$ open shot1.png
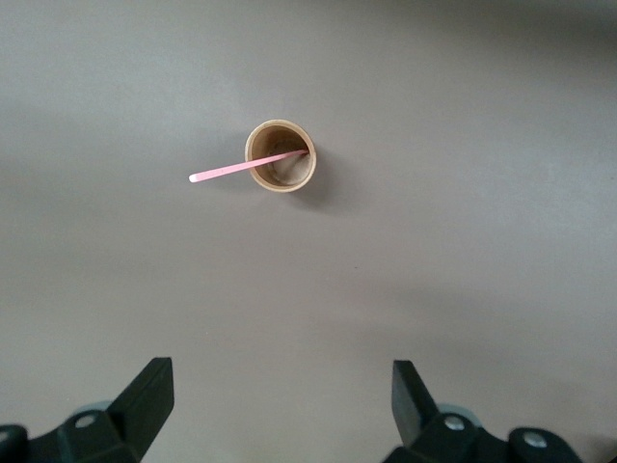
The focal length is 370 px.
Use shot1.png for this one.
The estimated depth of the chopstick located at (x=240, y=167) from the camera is 40.4 cm.
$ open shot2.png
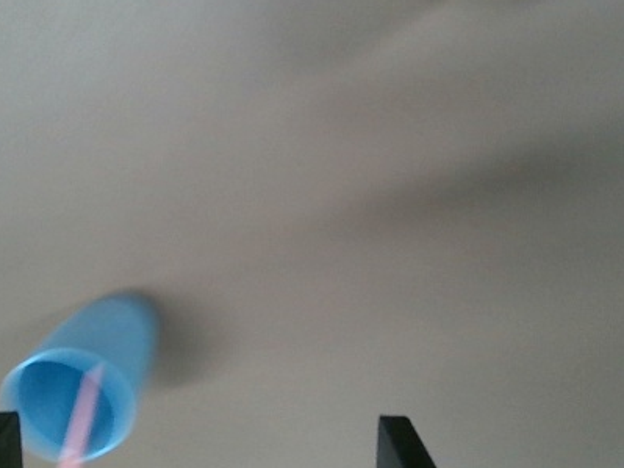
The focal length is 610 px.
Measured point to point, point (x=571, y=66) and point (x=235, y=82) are 21.0 cm apart.
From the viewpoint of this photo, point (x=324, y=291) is 44.6 cm away.
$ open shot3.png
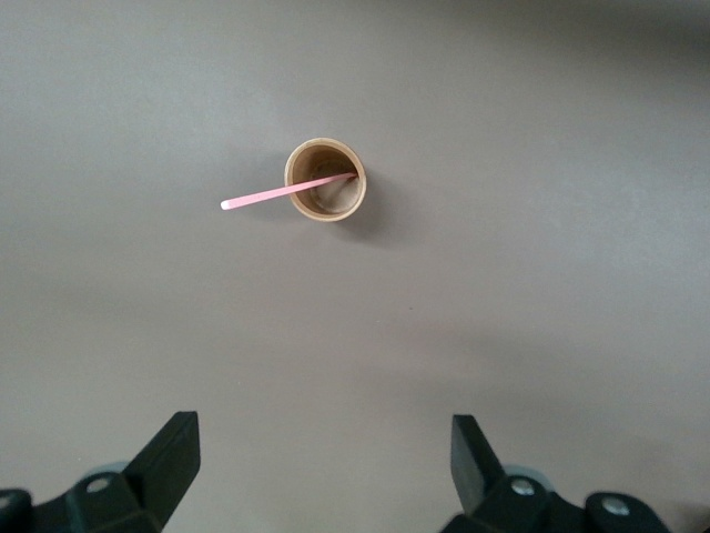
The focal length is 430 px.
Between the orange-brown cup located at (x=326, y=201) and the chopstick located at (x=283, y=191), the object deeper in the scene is the orange-brown cup.
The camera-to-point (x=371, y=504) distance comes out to 61.2 cm.
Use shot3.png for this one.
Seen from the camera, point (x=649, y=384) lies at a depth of 57.2 cm.
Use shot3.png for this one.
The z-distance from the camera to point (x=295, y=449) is 60.3 cm.
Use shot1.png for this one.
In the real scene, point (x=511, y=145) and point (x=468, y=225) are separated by 12.9 cm, point to point.
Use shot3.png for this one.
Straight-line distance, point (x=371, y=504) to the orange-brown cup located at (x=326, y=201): 43.3 cm.
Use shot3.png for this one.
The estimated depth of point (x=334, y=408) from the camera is 59.2 cm.
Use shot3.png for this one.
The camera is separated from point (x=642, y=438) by 58.3 cm.
